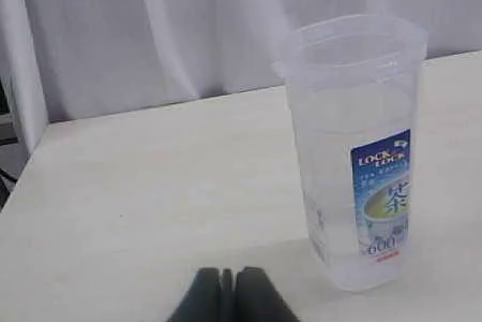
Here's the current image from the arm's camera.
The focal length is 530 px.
Q: Please, the length of the jug? Round it.
A: It's about 18 centimetres long.
Q: What's the z-distance of the jug from the camera? Round it.
A: It's 30 centimetres away.
Q: narrower than 9 centimetres, the jug? Answer yes or no.
A: Yes.
